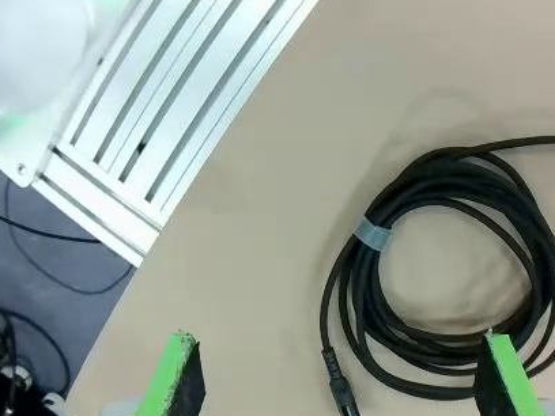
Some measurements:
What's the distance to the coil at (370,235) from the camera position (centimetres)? Its depth is about 24.2 cm.
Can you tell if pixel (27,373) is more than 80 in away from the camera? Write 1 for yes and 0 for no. 0
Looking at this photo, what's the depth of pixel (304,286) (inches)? It's 10.7 in away.
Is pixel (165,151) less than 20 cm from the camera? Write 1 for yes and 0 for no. 0
